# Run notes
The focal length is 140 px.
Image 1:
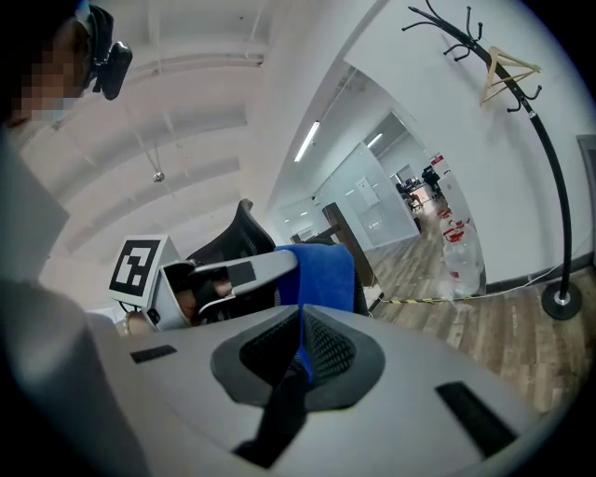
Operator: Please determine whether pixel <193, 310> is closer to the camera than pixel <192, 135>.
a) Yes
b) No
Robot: a) Yes
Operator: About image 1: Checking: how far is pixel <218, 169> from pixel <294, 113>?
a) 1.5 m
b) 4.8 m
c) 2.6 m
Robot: c) 2.6 m
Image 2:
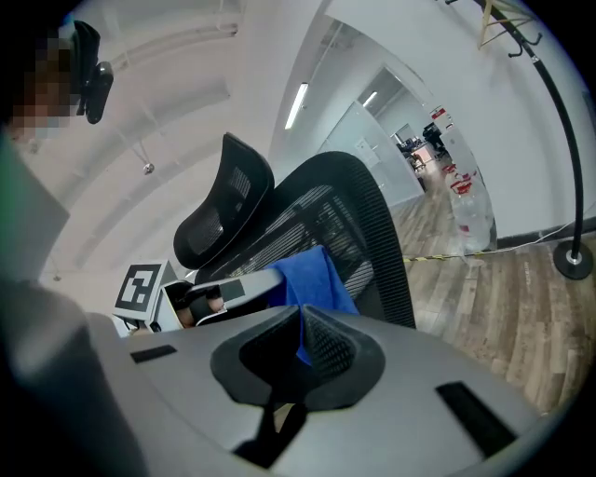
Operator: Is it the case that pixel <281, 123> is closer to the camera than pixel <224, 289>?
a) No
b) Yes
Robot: a) No
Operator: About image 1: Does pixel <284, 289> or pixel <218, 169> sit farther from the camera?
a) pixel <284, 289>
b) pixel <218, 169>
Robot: b) pixel <218, 169>
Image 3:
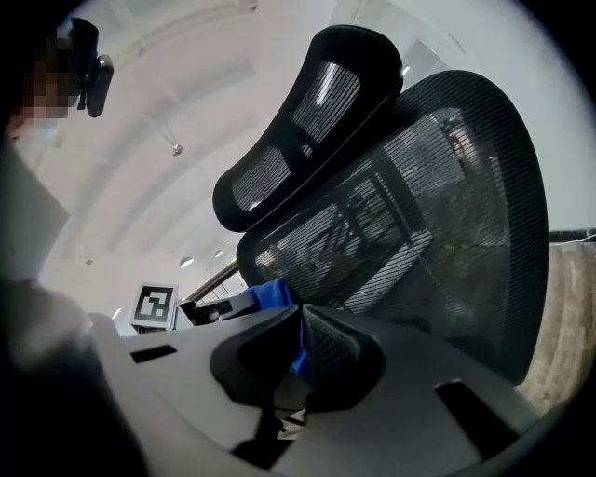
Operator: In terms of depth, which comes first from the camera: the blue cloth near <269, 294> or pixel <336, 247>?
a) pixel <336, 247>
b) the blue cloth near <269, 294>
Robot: a) pixel <336, 247>
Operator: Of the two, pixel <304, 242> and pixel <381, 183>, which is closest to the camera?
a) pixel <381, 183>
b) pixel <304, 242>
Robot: a) pixel <381, 183>
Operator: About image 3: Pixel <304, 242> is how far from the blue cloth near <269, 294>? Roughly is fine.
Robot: 0.1 m
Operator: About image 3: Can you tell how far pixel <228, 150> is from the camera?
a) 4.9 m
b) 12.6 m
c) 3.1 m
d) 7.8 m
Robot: c) 3.1 m
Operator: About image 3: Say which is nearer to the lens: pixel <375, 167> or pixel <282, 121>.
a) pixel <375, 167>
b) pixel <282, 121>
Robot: a) pixel <375, 167>
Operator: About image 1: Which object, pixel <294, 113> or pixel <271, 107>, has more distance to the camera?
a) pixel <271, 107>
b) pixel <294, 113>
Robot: a) pixel <271, 107>
